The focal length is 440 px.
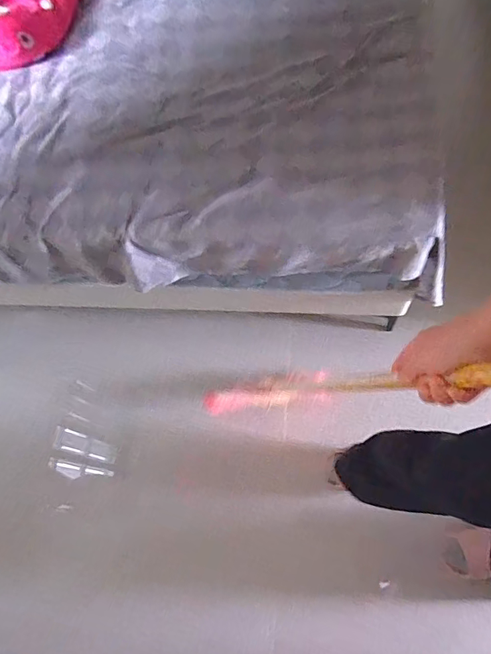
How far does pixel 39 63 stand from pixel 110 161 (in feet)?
1.175

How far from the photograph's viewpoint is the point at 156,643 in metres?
0.981

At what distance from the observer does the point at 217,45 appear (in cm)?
107.1

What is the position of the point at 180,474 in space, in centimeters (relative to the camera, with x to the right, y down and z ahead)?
(-17.2, 40.9, 118.1)

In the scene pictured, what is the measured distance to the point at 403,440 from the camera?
2.908 ft

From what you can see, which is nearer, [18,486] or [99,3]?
[99,3]

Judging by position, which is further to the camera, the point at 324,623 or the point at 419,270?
the point at 324,623

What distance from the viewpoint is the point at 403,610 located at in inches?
39.02

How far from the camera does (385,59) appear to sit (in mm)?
977

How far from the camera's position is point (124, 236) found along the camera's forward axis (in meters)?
0.908

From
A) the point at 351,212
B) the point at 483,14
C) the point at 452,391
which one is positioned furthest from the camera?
the point at 483,14

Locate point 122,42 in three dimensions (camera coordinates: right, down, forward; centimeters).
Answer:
(-27.9, -65.2, 110.8)

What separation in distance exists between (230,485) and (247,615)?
31.6cm

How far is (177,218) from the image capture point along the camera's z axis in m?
0.890

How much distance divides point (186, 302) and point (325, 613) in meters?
0.860

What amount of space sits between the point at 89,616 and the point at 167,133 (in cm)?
111.0

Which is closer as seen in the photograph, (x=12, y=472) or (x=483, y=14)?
(x=483, y=14)

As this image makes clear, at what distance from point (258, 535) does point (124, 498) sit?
368mm

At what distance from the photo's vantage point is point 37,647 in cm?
99.3

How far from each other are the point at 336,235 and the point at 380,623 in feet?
2.990

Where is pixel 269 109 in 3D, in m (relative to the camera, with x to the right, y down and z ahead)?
(0.055, -0.446, 0.963)

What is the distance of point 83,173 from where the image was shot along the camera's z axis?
951 mm

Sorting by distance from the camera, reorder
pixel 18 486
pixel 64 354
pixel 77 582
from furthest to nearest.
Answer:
pixel 64 354
pixel 18 486
pixel 77 582
